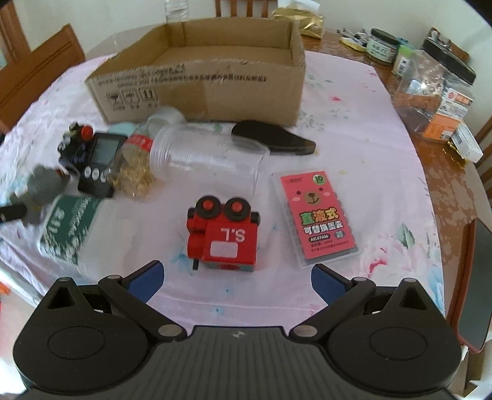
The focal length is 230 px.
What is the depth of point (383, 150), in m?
0.23
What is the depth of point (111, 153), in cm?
19.8
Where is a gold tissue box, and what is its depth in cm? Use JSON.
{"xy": [310, 22], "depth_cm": 38.5}
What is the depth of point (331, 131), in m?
0.24
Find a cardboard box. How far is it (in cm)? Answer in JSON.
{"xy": [214, 68], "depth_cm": 18.3}
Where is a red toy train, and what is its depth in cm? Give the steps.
Pixel: (223, 238)
Edges: (189, 232), (257, 233)
Span in pixels = √((257 − 189)² + (233 − 232)²) = 68 px
Real span ≈ 4.9 cm
Distance from the camera = focal length × real span ÷ span in pixels = 230 × 4.9 ÷ 68 = 16.6 cm
